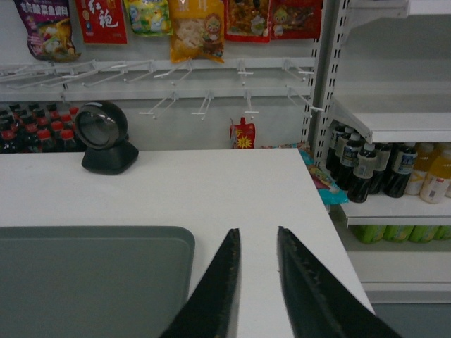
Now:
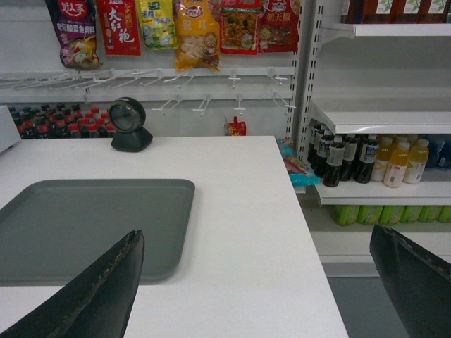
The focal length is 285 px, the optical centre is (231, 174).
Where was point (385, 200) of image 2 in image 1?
[423, 220]
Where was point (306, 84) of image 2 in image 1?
[328, 78]
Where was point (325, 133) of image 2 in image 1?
[352, 138]
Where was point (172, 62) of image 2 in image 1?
[166, 52]
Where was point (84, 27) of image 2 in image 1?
[55, 8]
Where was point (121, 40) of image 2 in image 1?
[102, 24]
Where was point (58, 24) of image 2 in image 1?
[22, 4]
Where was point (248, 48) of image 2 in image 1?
[259, 35]
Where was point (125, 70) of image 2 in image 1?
[109, 62]
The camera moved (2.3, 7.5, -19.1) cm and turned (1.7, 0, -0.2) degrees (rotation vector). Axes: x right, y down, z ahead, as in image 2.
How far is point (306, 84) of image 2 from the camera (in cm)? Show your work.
Same point in image 1: (328, 78)
Lens distortion: small
Without the rotation = (328, 78) rotated by (-1.7, 0, 0.2) degrees = (327, 88)
Disparity in x = 327 − 306 = 21 px
Pixels from centre = 327 − 231 = 96 px
Depth = (focal length × move right − pixels from centre × move ahead) ÷ disparity = (285 × 2.3 − 96 × (-19.1)) ÷ 21 = (655.5 − (-1833.6)) ÷ 21 = 2489.1 ÷ 21 = 118.5 cm
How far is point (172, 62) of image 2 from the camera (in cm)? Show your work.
Same point in image 1: (166, 52)
Lens distortion: small
Without the rotation = (166, 52) rotated by (-1.7, 0, 0.2) degrees = (167, 62)
Disparity in x = 167 − 172 = -5 px, too small to triangulate
Estimated depth ≈ 113.2 cm
